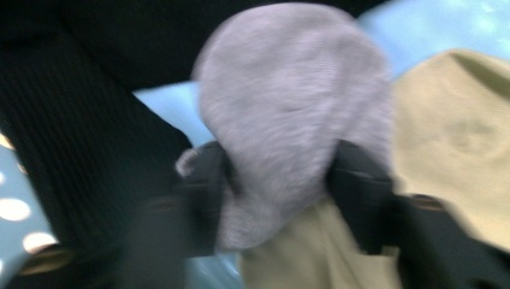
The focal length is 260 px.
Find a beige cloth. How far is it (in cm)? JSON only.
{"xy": [452, 93], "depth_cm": 10.7}
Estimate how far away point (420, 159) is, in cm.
10.7
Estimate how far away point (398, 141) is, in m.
0.109
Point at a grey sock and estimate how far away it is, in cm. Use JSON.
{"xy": [291, 75], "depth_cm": 8.6}
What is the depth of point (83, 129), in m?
0.112
